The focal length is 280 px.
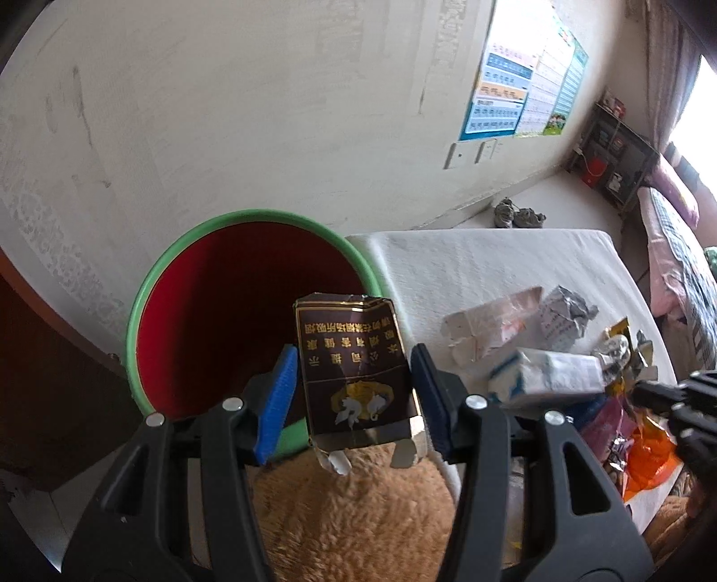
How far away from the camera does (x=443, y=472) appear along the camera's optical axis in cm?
14.2

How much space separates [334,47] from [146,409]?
49.6cm

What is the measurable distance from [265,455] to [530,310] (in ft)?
0.801

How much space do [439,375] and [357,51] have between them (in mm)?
471

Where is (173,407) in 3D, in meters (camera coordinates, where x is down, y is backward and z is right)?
(0.122, -0.206, -0.180)

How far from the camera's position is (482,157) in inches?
32.16

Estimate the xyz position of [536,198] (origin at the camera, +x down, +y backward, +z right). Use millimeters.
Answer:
(-489, -1318, 1041)

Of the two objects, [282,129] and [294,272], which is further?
[282,129]

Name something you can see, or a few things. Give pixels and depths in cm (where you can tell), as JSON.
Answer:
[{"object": "white-and-blue box", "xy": [547, 376]}, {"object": "torn pale box", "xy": [493, 327], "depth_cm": 21.9}, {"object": "bin", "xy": [148, 291], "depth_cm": 22.4}, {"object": "orange bag", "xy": [650, 457]}, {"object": "dark brown cigarette pack", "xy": [354, 376], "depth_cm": 11.8}]

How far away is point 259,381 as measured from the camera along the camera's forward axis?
88 millimetres

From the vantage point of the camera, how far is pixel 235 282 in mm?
325

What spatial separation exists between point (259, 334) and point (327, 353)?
0.916 ft

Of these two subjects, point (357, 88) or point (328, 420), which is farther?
point (357, 88)

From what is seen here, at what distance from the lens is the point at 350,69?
0.352 m

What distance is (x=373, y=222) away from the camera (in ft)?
2.367

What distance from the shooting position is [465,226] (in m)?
1.054

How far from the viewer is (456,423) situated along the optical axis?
6.9 cm

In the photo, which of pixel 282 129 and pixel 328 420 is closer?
pixel 328 420
